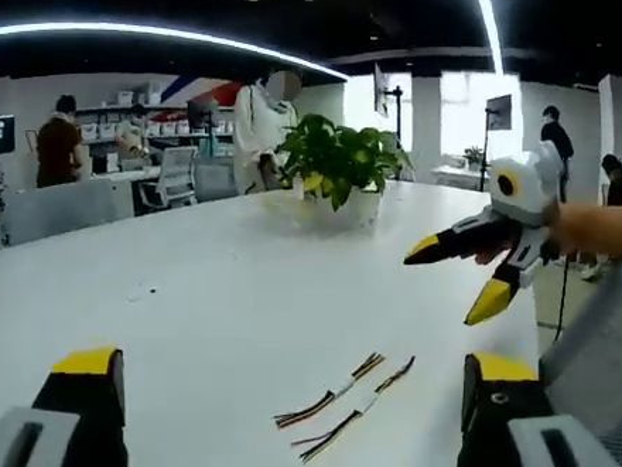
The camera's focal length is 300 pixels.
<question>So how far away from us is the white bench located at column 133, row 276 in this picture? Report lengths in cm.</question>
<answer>53.2 centimetres.</answer>
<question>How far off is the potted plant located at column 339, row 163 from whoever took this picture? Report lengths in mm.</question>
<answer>783 millimetres.</answer>
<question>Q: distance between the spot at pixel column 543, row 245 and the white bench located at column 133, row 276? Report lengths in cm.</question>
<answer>67.2 centimetres.</answer>
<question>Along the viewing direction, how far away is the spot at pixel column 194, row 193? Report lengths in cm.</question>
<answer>298.0 centimetres.</answer>
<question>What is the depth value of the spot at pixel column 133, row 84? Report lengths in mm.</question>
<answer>4513 millimetres.</answer>
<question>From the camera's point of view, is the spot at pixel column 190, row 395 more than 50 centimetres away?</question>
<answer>No.</answer>
